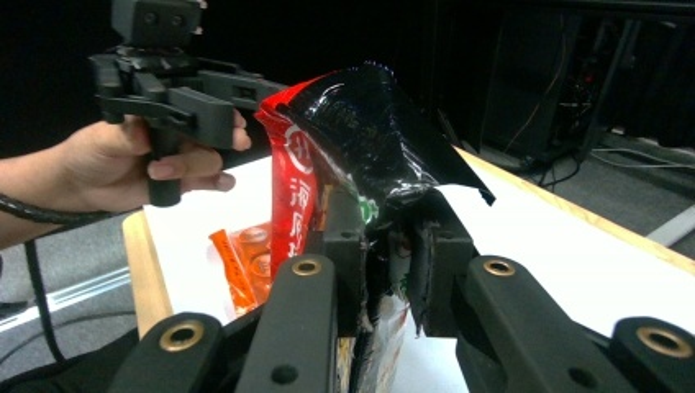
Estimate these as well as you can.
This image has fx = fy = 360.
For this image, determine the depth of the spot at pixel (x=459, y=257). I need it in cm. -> Roughly 8 centimeters.
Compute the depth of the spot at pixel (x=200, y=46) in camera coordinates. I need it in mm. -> 1096 millimeters from the camera.
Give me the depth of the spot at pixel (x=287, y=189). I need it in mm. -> I'd estimate 148 millimeters.
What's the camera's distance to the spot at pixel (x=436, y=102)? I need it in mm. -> Close to 1648 millimeters.
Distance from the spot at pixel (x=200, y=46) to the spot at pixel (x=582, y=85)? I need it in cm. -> Straight line: 170 centimeters.
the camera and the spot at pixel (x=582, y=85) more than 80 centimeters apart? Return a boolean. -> true
